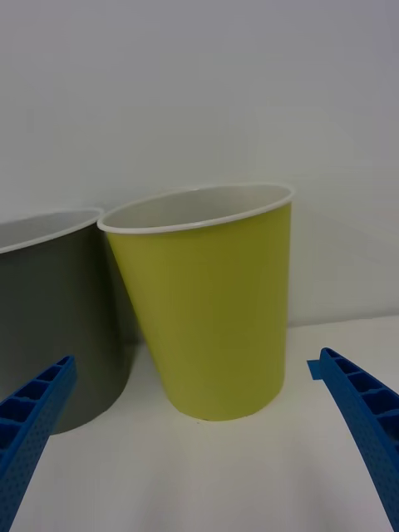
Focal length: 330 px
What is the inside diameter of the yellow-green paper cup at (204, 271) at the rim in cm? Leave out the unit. 18.3
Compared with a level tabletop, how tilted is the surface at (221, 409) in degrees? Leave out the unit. 86
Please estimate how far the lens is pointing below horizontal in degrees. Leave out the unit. 20
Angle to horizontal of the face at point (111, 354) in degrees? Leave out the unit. 86
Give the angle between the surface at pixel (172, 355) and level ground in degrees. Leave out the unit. 84
